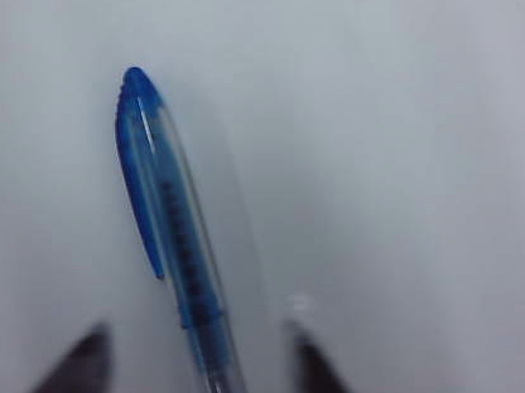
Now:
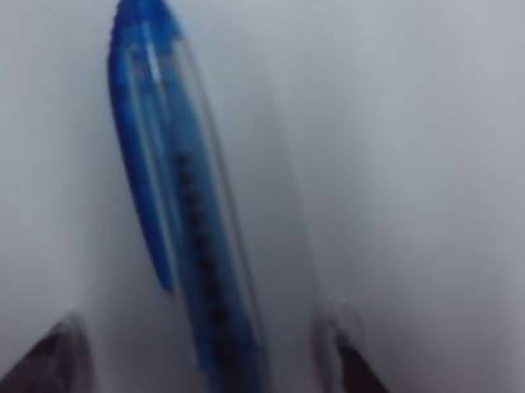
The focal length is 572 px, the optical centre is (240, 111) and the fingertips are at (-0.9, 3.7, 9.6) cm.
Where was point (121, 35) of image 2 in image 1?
[124, 106]
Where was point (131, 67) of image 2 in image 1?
[131, 127]
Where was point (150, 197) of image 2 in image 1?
[146, 213]
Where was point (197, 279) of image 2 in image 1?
[179, 264]
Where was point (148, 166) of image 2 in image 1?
[144, 192]
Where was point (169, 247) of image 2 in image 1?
[160, 246]
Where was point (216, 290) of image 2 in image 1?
[191, 271]
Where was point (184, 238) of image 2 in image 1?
[170, 239]
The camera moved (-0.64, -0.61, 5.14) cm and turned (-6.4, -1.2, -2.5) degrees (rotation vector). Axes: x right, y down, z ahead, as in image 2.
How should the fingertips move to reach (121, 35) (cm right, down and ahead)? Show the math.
Match in image 1: (124, 106)
Lens distortion: small
Corrected for the turn = (124, 106) rotated by (6.4, 1.2, 2.5) degrees = (137, 37)
Parallax in x = 137 − 121 = 16 px
Pixels from centre = 137 − 240 = -103 px
Depth = (focal length × move right − pixels from centre × move ahead) / parallax = (572 × (-0.64) − (-103) × 5.14) / 16 = (-366.08 − (-529.42)) / 16 = 163.34 / 16 = 10.2 cm
Right of the camera = (x − centre x) × depth / focal length = (121 − 240) × 10.2 / 572 = -2.1 cm
Down from the camera = (y − centre y) × depth / focal length = (35 − 111) × 10.2 / 572 = -1.4 cm
Offset = (right, down, depth) − fingertips = (-2.1, -1.4, 10.2) − (-0.9, 3.7, 9.6) = (-1.2, -5.1, 0.6) cm
Between the fingers? no
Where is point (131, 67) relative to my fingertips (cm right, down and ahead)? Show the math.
Match in image 1: (131, 127)
Lens distortion: small
Corrected for the turn = (131, 127) rotated by (6.4, 1.2, 2.5) degrees = (144, 59)
Parallax in x = 144 − 131 = 13 px
Pixels from centre = 144 − 240 = -96 px
Depth = (focal length × move right − pixels from centre × move ahead) / parallax = (572 × (-0.64) − (-96) × 5.14) / 13 = (-366.08 − (-493.44)) / 13 = 127.36 / 13 = 9.8 cm
Right of the camera = (x − centre x) × depth / focal length = (131 − 240) × 9.8 / 572 = -1.9 cm
Down from the camera = (y − centre y) × depth / focal length = (67 − 111) × 9.8 / 572 = -0.8 cm
Offset = (right, down, depth) − fingertips = (-1.9, -0.8, 9.8) − (-0.9, 3.7, 9.6) = (-1.0, -4.5, 0.2) cm
Between the fingers? no
